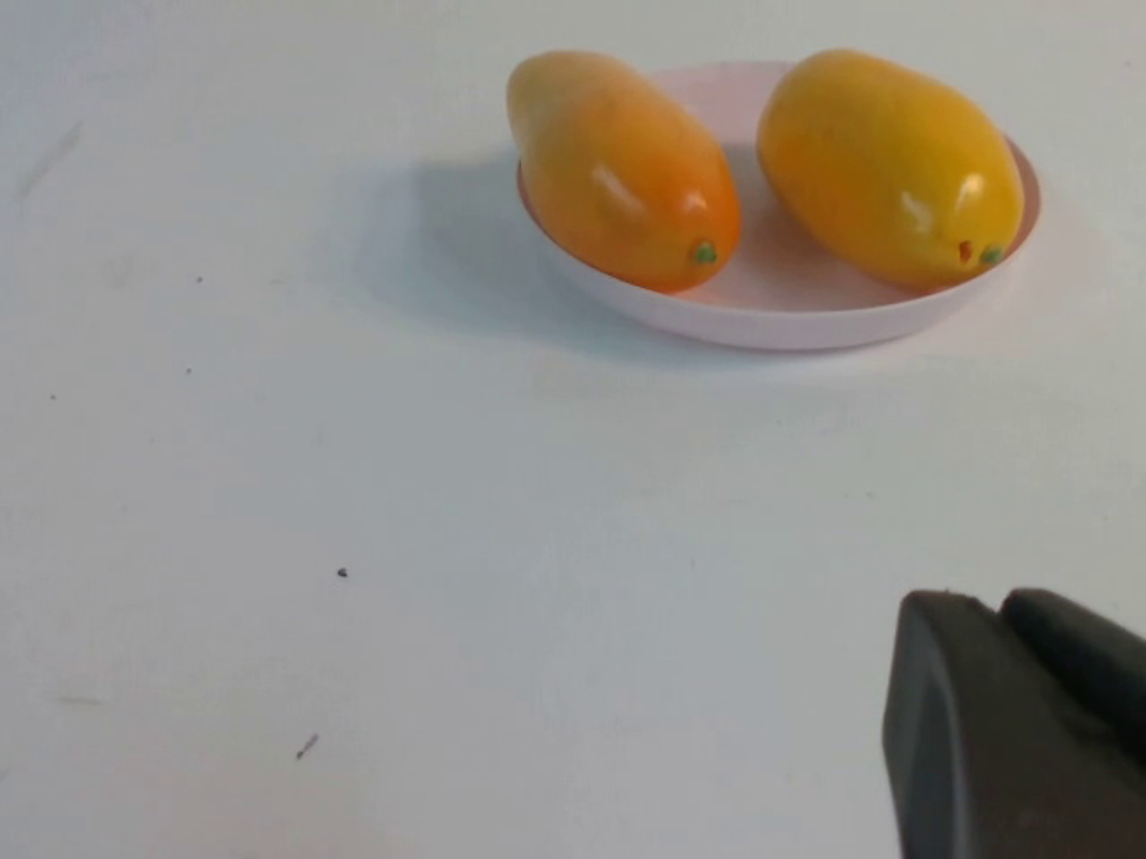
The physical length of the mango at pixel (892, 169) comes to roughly 10 cm.
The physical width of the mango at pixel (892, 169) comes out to 7 cm.
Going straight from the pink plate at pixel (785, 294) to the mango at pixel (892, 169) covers 5 cm.
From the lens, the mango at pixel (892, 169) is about 34 cm away.
